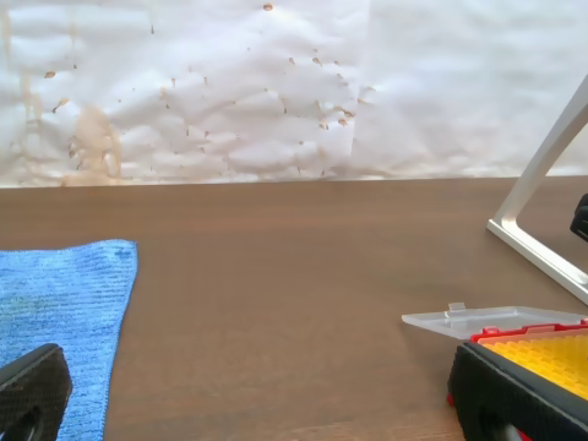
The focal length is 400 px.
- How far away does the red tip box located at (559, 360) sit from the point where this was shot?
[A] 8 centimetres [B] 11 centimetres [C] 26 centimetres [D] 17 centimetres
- [C]
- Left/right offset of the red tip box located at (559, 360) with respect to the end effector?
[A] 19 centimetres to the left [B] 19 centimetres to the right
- [B]
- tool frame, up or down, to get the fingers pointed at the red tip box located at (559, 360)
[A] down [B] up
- [A]
